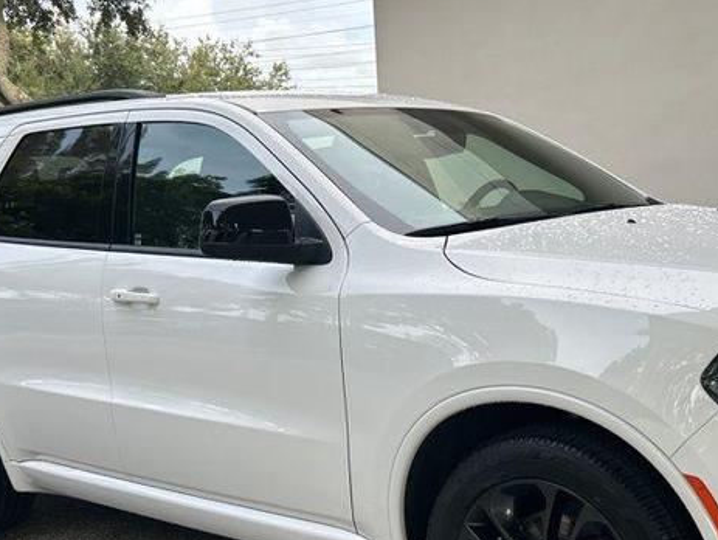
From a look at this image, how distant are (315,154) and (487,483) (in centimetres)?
127

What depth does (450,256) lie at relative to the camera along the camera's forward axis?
3.12m

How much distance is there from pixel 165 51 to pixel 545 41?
51101 mm

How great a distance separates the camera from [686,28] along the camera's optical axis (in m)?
9.94

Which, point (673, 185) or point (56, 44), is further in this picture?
point (56, 44)

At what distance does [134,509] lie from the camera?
4.14 m

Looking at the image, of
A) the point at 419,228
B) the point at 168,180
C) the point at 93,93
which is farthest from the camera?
the point at 93,93

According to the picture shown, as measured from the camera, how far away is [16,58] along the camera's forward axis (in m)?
37.9

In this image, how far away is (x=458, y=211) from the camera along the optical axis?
3.47 metres

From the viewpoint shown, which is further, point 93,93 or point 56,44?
point 56,44

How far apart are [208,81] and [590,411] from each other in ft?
194

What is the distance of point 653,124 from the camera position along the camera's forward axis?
10.3 m

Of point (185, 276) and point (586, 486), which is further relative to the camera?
point (185, 276)

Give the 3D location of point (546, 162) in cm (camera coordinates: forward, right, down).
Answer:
(421, 71, -40)

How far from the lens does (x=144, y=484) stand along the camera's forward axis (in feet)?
13.3

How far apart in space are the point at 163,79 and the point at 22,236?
52875 mm

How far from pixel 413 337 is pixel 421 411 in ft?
0.68

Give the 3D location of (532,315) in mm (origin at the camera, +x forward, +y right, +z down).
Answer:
(2820, 442, 116)

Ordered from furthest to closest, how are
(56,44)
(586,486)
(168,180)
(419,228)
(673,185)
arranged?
(56,44) > (673,185) > (168,180) > (419,228) > (586,486)

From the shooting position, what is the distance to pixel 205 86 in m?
58.5

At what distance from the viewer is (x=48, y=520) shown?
5252 mm

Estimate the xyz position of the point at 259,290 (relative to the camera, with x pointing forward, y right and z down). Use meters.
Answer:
(3.52, -0.30, 0.07)

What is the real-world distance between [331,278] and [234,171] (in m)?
0.67
